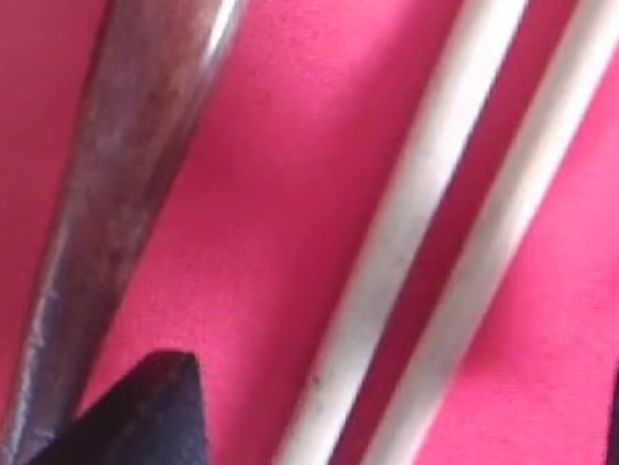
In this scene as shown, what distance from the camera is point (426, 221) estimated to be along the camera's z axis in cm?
12.5

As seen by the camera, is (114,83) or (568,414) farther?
(568,414)

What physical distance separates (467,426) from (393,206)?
34mm

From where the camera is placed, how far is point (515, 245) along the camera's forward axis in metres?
0.126

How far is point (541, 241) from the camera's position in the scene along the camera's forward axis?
0.418ft

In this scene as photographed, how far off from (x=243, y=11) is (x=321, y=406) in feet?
0.173

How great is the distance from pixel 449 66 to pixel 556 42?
0.013 m

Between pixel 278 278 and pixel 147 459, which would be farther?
pixel 278 278

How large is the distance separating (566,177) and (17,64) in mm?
68

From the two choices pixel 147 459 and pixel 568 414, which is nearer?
pixel 147 459

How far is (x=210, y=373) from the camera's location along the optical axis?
138mm

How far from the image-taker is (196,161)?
4.99 inches

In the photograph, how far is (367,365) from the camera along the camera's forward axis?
133 millimetres

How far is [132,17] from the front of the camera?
11.3 centimetres

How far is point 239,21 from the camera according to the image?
0.378 feet

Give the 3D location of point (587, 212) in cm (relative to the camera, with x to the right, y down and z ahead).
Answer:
(3.5, -0.2, 12.5)

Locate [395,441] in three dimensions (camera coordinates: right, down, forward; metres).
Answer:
(0.012, 0.027, 0.137)

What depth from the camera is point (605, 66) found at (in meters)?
0.118

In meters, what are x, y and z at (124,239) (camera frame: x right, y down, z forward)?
(-0.021, 0.001, 0.120)

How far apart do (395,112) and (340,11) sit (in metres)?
0.014

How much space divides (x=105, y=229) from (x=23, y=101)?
2.0 centimetres
